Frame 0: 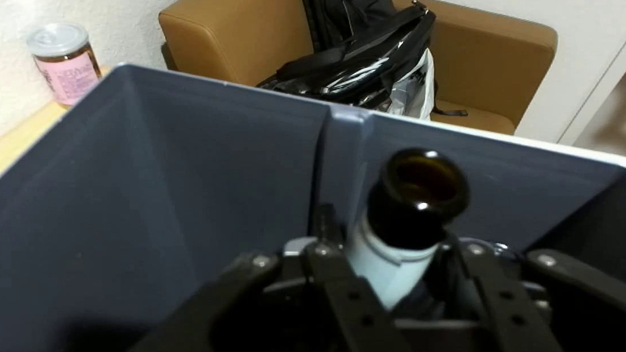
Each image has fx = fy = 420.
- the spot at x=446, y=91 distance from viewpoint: 1.26 meters.
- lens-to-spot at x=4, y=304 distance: 0.15 meters.
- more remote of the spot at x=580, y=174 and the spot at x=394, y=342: The spot at x=580, y=174.
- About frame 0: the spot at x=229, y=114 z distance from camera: 0.18 meters.
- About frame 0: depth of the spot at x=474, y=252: 0.13 meters.
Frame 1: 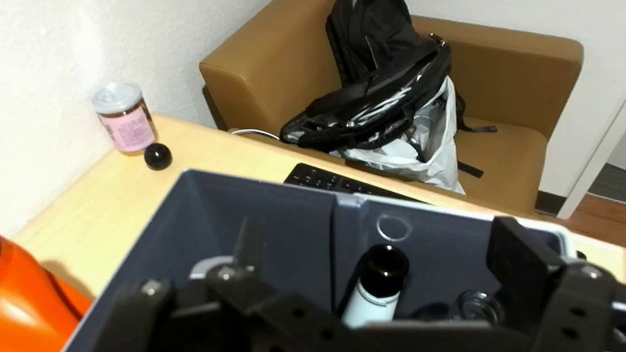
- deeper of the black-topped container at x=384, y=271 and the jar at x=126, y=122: The jar.
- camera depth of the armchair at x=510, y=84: 1.20 meters.
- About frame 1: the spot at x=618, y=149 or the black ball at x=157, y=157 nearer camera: The black ball at x=157, y=157.
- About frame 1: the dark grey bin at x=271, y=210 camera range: 0.26 meters.
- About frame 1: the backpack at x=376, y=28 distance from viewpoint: 1.02 meters.
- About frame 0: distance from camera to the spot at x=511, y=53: 1.13 meters.
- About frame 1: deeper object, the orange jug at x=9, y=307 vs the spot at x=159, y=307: The orange jug at x=9, y=307.
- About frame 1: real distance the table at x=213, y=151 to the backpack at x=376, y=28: 0.52 meters.
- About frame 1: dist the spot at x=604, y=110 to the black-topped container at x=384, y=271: 1.36 meters.
